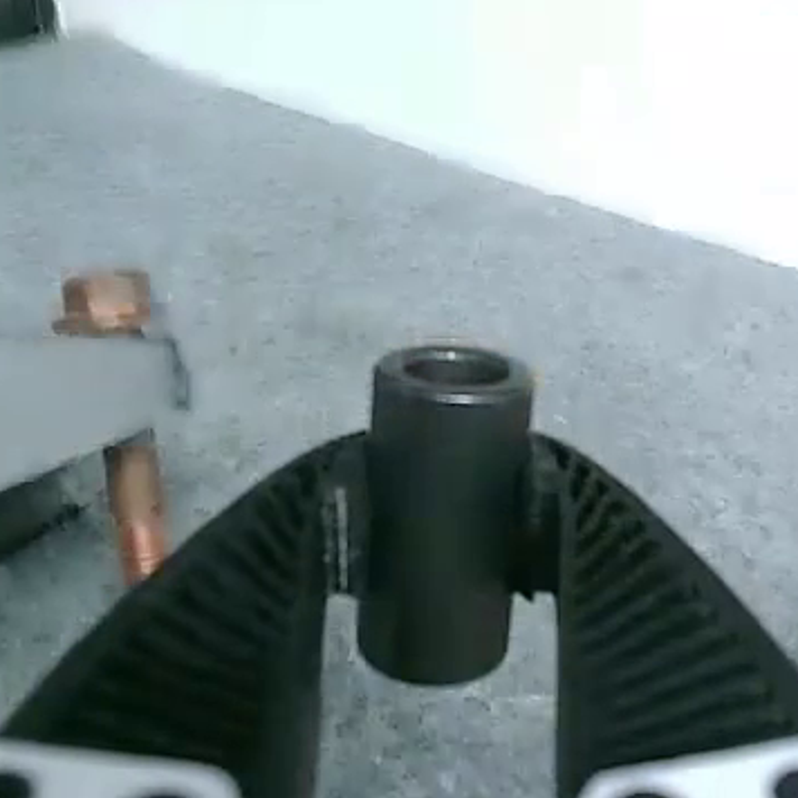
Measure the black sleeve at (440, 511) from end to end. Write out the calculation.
Actual size ≈ 4.1 cm
Edge pixels: (429, 685), (451, 345)
Size in the image = sqrt((451 - 429)^2 + (685 - 345)^2) = 341 px
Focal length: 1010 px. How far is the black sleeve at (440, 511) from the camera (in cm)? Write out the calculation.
Depth = focal length * actual size / size in the image = 1010 * 4.1 / 341 = 12.1 cm
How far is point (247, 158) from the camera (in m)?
0.56
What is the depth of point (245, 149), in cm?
57.0
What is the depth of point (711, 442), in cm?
36.1
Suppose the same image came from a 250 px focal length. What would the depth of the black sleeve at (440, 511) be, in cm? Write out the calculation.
Depth = focal length * actual size / size in the image = 250 * 4.1 / 341 = 3.0 cm
